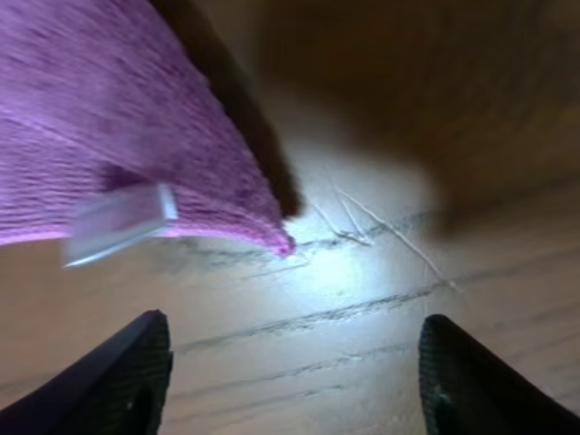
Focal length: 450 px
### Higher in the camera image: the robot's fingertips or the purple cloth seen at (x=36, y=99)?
the purple cloth seen at (x=36, y=99)

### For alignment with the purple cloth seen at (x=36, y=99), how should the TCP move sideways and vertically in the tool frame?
0.056m left, then 0.048m up

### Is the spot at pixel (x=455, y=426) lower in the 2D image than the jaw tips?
yes

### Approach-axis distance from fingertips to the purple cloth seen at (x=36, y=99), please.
0.024m

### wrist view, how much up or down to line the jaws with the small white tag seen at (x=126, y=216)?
0.025m up

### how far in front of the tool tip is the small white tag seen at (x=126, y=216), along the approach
0.013m

